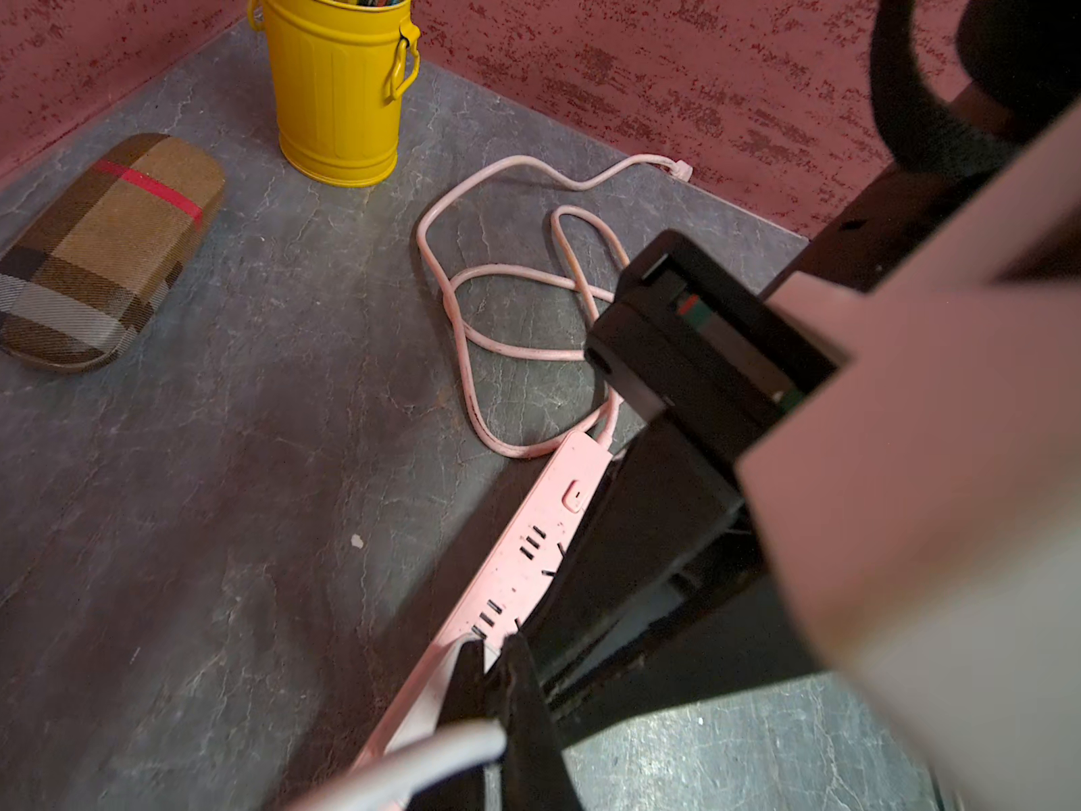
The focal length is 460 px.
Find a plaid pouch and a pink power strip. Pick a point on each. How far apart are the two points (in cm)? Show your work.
Plaid pouch: pixel (66, 299), depth ≈ 22.5 cm
Pink power strip: pixel (512, 581), depth ≈ 22.1 cm
Gap in the image plane ≈ 25.5 cm
Depth gap = 22.5 − 22.1 = 0.4 cm
Distance = √(gap in the image plane² + depth gap²) = √(25.5² + 0.4²) = 25.5 cm
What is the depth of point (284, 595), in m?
0.219
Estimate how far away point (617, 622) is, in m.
0.093
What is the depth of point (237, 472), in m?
0.240
